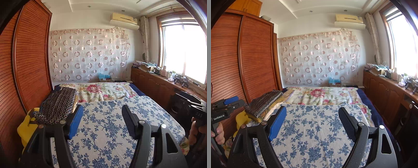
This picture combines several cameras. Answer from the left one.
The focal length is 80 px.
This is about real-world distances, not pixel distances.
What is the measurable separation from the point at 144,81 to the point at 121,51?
1.010 meters

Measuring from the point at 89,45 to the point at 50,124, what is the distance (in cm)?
195.9

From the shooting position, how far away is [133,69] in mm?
2127

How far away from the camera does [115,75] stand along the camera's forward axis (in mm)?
2214

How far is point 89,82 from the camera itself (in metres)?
2.162

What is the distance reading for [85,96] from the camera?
1.067m

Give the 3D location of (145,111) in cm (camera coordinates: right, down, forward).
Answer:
(25.7, 15.4, 41.0)

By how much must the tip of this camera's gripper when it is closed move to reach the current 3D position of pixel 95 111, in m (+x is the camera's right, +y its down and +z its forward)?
(-0.037, 0.110, 0.292)

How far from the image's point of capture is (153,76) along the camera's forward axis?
1.435m

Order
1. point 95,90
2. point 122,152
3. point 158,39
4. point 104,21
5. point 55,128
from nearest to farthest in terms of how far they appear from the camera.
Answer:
1. point 55,128
2. point 122,152
3. point 95,90
4. point 158,39
5. point 104,21

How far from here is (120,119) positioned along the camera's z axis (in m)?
0.370

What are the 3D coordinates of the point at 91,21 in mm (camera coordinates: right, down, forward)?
(-306, -1682, 1547)

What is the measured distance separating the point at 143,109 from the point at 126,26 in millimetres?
2175

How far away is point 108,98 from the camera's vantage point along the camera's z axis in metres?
1.051

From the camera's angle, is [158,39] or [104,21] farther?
[104,21]

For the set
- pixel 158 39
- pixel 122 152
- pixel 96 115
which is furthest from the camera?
pixel 158 39

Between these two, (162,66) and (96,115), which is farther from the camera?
(162,66)

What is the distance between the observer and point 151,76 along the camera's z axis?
1.480 m

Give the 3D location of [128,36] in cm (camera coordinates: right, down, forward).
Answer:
(71.8, -139.3, 187.0)

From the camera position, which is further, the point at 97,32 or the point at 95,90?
the point at 97,32

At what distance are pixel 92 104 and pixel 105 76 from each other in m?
1.645

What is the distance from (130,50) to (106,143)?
232.1 centimetres

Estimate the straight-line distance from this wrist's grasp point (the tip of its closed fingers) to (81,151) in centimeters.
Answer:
22.6

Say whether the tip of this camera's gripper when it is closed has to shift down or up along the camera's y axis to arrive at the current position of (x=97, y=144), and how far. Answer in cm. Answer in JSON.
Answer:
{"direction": "down", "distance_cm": 18.6}

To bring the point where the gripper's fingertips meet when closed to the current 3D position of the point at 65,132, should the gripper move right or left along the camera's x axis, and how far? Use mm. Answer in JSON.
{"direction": "left", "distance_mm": 37}

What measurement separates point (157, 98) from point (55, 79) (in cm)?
252.9

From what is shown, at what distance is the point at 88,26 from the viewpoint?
1597mm
